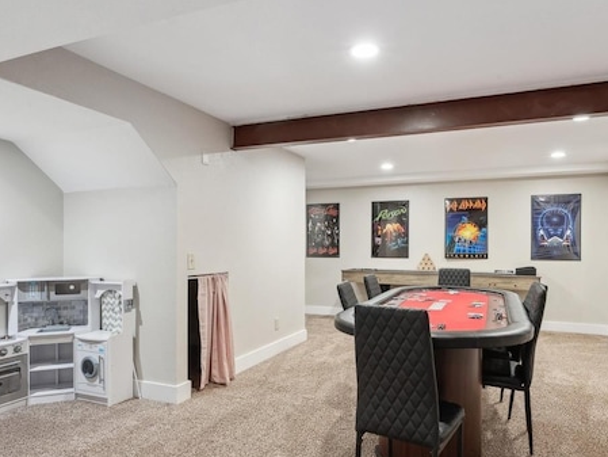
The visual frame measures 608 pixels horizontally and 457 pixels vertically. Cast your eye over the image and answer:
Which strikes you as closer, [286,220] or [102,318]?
[102,318]

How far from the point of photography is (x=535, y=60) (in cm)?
277

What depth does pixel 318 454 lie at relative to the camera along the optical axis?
2715 mm

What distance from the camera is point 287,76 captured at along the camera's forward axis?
313cm

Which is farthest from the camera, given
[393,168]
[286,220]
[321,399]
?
[393,168]

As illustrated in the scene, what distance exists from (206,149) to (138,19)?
7.50 ft

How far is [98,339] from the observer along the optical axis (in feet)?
12.2

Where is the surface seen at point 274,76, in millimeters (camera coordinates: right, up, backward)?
(-206, 1060, -3128)

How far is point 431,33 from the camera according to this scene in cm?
246

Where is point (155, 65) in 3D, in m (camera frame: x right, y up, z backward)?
(-0.99, 1.08, -2.98)

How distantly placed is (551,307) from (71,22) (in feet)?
23.0

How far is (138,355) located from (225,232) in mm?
1374

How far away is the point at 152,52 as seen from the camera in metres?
2.76

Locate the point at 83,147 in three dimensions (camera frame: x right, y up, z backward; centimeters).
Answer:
(-182, 67, -370)

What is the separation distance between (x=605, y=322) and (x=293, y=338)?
15.1 ft

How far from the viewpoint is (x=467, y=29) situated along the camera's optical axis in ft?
7.87

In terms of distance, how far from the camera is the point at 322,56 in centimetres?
279

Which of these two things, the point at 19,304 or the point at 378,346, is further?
the point at 19,304

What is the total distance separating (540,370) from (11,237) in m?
5.25

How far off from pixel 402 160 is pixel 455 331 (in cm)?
413

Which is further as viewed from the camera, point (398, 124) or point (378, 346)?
point (398, 124)

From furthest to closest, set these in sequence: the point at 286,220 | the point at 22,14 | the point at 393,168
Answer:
1. the point at 393,168
2. the point at 286,220
3. the point at 22,14

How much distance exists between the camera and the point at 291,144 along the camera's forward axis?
4.18 meters
